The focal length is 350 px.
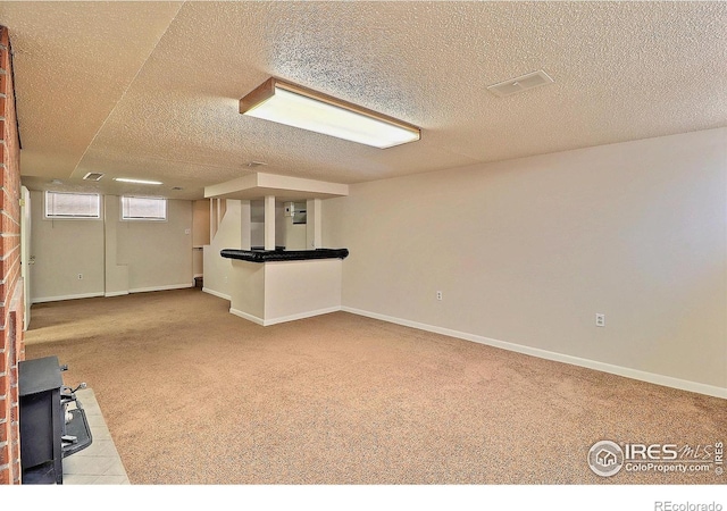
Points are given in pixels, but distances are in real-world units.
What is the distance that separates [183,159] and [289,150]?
1291mm

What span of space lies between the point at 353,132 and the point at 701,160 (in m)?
2.81

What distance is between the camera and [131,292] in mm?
7496

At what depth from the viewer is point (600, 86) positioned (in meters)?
2.01

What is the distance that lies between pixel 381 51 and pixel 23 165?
4.52m

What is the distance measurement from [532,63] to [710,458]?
2.42 meters

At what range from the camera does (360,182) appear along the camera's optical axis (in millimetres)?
5562

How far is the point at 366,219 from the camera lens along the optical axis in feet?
18.4

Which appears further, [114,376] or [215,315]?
[215,315]

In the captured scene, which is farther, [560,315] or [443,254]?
[443,254]

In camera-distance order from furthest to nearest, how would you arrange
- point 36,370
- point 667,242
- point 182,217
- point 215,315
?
point 182,217 → point 215,315 → point 667,242 → point 36,370

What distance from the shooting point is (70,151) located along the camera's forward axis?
3.29 meters

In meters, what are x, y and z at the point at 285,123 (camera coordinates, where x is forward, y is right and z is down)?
(2.43, -0.54, -0.92)

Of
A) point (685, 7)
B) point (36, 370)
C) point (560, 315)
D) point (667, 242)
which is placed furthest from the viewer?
point (560, 315)

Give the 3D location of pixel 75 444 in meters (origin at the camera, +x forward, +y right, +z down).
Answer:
(1.83, -1.50, 0.99)

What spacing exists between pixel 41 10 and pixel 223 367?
289 centimetres

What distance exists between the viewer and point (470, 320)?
4305 millimetres

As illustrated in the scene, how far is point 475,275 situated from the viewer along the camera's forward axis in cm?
425

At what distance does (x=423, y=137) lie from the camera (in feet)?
9.97

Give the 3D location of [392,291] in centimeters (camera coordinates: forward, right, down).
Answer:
(523, 43, 53)

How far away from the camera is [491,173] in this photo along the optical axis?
4062 millimetres

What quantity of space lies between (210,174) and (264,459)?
384cm
